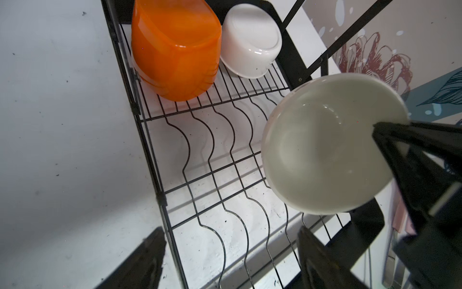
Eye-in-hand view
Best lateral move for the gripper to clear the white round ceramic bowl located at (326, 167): left.
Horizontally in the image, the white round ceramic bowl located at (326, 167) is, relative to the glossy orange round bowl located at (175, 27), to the right.
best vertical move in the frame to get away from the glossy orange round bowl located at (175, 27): down
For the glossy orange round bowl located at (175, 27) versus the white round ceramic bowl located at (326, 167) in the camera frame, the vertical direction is up.
